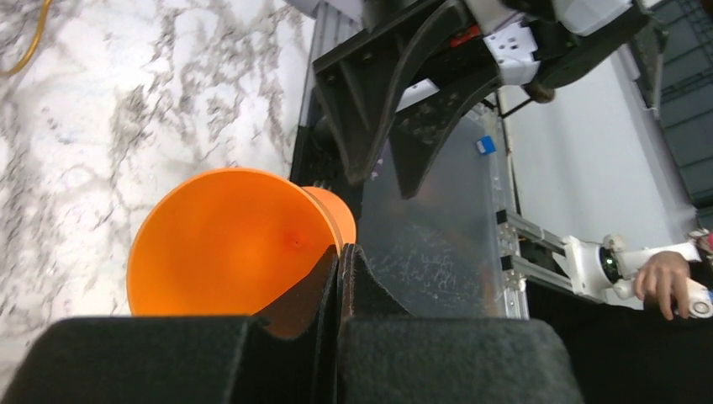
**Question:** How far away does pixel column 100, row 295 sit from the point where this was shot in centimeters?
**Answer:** 34.4 centimetres

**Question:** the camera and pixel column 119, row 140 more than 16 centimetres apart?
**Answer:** yes

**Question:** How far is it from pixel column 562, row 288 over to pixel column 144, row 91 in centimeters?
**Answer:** 92.7 centimetres

